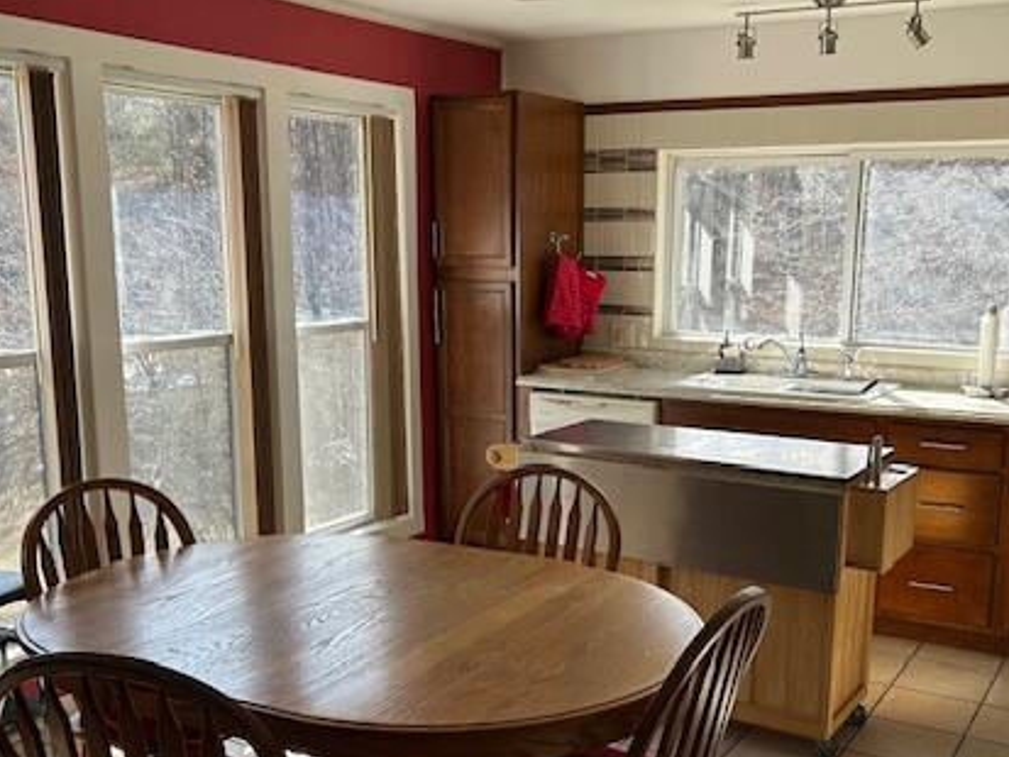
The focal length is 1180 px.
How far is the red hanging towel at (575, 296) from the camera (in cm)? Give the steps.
Edge pixels: (578, 257), (560, 338)
Physical size ≈ 36.5 cm
Apparent size = √((578 − 560)² + (338 − 257)²) = 83 px
Distance = focal length × physical size / apparent size = 1180 × 36.5 / 83 = 518.9 cm
